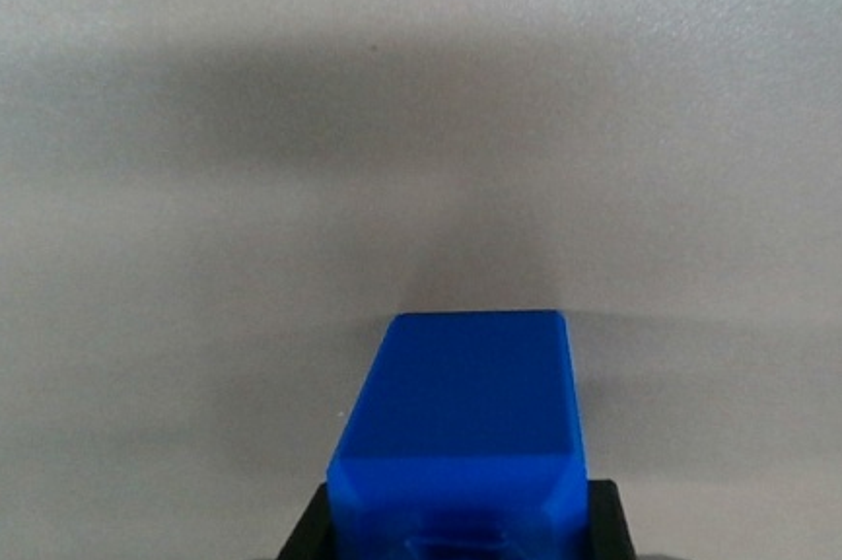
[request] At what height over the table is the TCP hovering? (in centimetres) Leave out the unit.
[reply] 5.2
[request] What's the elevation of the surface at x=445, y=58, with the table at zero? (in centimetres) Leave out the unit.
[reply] 0.0
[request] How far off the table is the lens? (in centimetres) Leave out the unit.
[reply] 18.4
